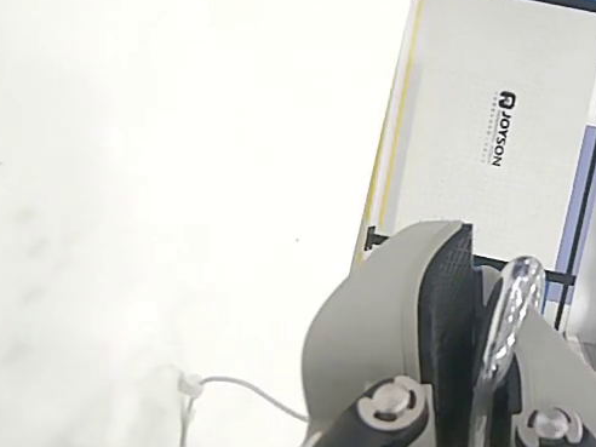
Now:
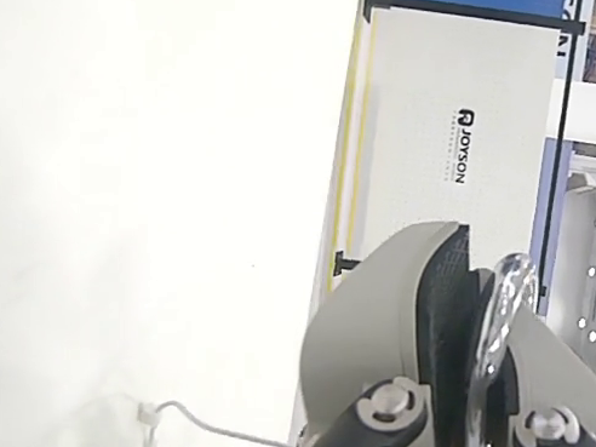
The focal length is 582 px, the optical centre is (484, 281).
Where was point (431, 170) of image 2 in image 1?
[469, 151]
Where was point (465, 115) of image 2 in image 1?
[506, 98]
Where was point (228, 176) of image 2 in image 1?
[279, 148]
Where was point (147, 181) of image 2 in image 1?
[201, 149]
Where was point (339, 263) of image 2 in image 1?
[370, 238]
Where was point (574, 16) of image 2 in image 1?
out of view
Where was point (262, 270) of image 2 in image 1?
[304, 245]
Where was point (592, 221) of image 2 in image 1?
out of view
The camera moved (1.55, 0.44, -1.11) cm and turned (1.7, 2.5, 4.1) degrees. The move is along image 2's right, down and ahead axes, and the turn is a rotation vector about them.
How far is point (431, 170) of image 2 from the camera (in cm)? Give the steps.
Match in image 1: (469, 151)
Lens distortion: small
Without the rotation = (469, 151) rotated by (-1.7, -2.5, -4.1) degrees = (435, 171)
Shift in x = 435 - 431 = 4 px, too small to triangulate
Depth ~ 303.5 cm
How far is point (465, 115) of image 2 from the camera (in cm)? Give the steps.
Match in image 1: (506, 98)
Lens distortion: small
Without the rotation = (506, 98) rotated by (-1.7, -2.5, -4.1) degrees = (468, 117)
Shift in x = 468 - 465 = 3 px, too small to triangulate
Depth ~ 295.7 cm
